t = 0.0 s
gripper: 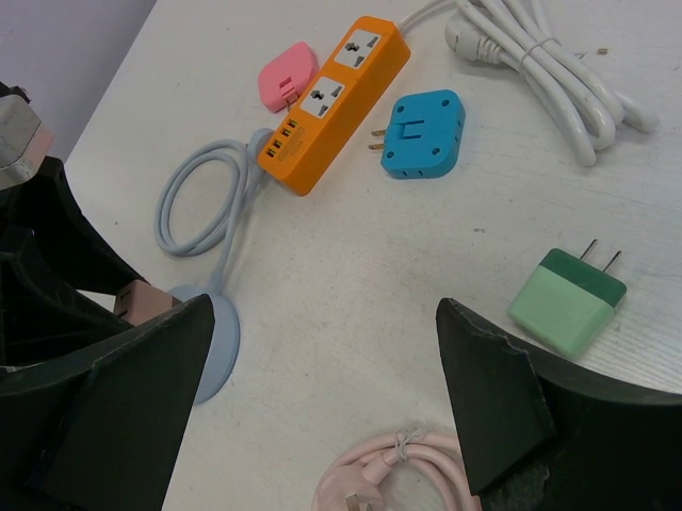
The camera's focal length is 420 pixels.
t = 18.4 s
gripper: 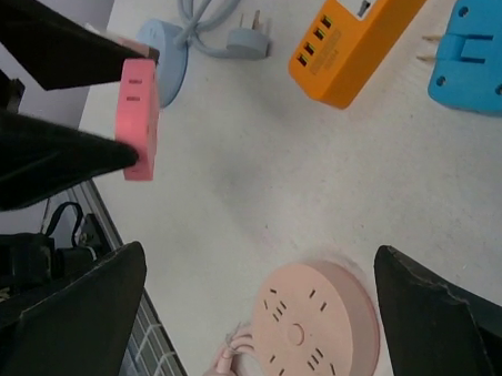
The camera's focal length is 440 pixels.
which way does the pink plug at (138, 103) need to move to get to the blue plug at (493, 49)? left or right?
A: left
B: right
B
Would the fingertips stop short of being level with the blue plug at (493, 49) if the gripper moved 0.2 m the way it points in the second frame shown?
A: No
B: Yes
A
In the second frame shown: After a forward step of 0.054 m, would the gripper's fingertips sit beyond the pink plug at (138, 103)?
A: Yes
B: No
B
